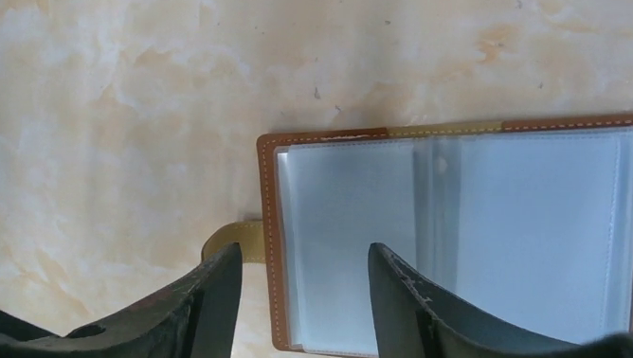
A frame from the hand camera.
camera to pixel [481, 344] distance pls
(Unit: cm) 6 centimeters or so.
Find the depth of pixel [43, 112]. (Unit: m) About 0.23 meters.
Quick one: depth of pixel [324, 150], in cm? Maybe 18 centimeters.
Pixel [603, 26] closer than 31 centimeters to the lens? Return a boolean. True
